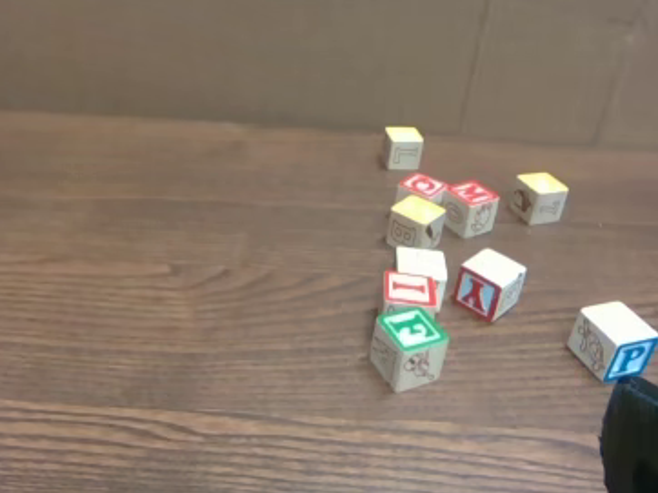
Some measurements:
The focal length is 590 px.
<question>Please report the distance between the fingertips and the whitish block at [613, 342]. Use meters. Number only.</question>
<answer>0.290</answer>
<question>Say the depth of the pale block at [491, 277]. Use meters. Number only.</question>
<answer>0.362</answer>
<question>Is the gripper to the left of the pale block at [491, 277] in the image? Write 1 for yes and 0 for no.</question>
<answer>1</answer>
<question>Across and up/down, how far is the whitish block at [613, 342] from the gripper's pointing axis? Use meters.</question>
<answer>right 0.178 and down 0.138</answer>
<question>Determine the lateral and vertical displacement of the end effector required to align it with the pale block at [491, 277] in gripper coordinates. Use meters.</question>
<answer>right 0.126 and down 0.130</answer>
